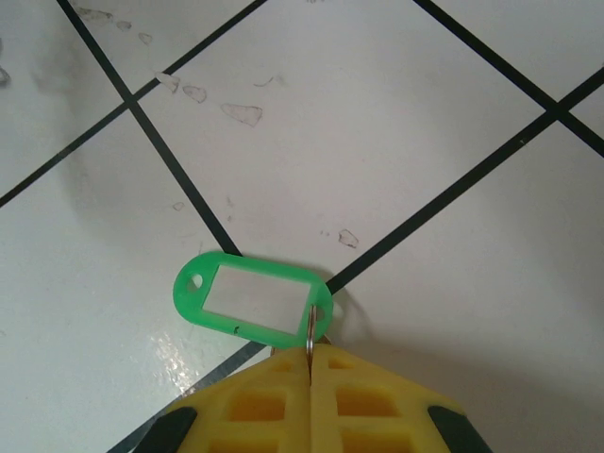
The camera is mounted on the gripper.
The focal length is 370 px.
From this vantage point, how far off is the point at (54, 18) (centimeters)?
15.6 cm
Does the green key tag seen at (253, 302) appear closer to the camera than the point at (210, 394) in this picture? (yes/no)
No
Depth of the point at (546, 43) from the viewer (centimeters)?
11.1 cm
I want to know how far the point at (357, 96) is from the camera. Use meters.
0.119 m
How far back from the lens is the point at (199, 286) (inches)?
4.5 in
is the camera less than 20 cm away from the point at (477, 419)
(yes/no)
Yes
